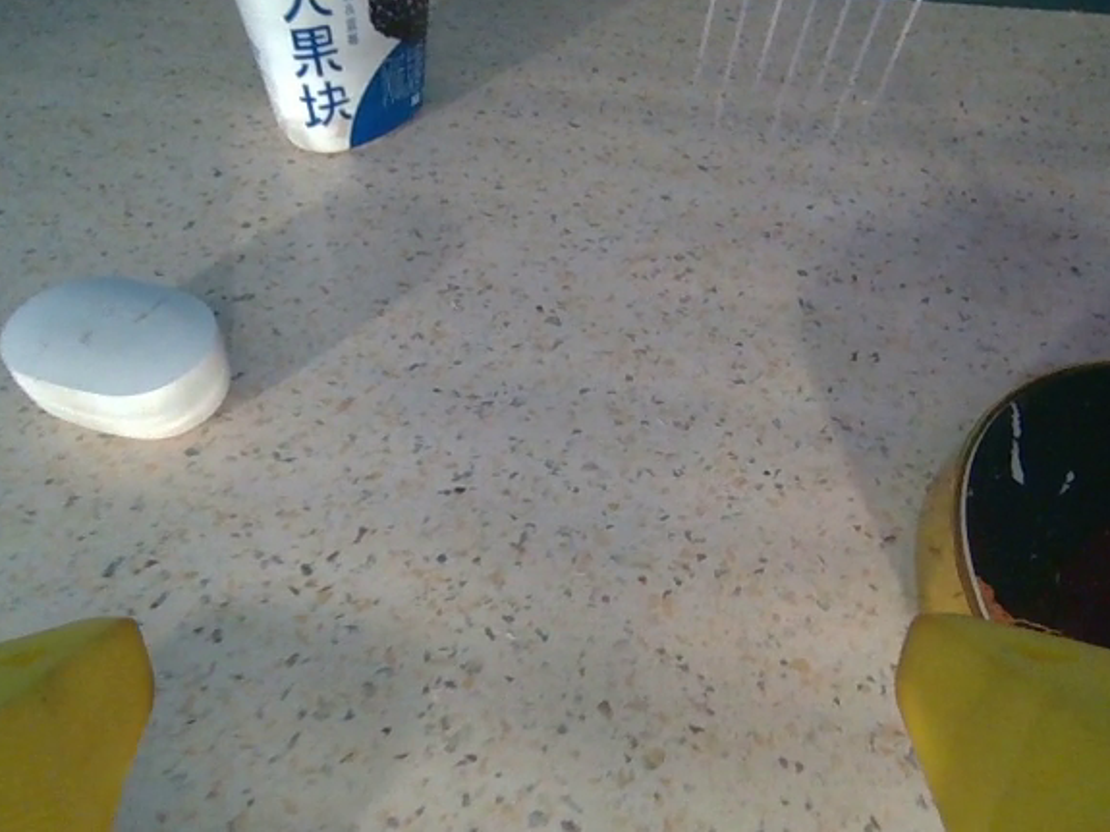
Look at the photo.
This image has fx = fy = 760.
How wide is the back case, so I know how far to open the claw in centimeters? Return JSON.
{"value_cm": 6.2}
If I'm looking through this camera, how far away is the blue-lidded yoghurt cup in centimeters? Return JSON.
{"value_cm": 25.6}
